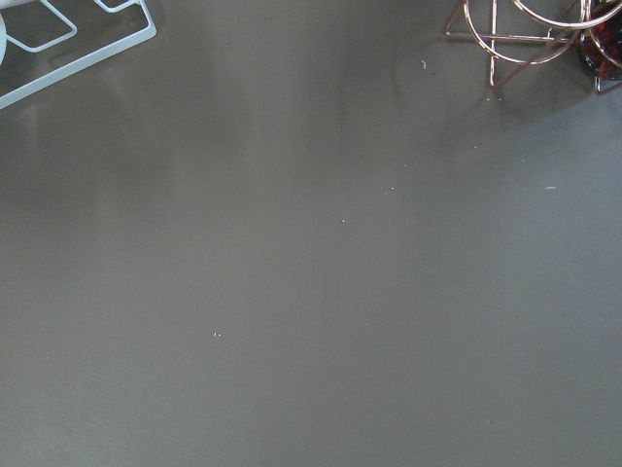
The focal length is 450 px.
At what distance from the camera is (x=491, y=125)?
0.379 m

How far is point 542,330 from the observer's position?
1.243 ft

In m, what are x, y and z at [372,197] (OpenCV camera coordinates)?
(0.051, -0.032, 0.378)

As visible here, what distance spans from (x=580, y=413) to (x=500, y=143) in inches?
9.35

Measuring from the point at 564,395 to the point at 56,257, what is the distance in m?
0.441

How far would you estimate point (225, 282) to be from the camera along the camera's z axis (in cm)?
37.8

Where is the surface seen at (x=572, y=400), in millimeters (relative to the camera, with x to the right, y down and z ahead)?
(220, 138, 379)

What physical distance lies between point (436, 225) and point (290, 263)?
12.7cm

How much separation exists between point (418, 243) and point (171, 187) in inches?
8.33

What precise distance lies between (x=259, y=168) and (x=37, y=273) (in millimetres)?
205

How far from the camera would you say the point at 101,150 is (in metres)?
0.378

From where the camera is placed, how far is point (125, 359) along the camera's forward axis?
37.7 centimetres

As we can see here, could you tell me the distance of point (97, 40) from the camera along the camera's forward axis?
0.376 meters

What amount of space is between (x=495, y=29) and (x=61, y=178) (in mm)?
384

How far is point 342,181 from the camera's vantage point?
1.241 ft

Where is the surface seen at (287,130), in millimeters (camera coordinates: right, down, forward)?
(-20, -88, 378)

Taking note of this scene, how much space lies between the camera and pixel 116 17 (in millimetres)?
376

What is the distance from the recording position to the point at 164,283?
1.239 ft
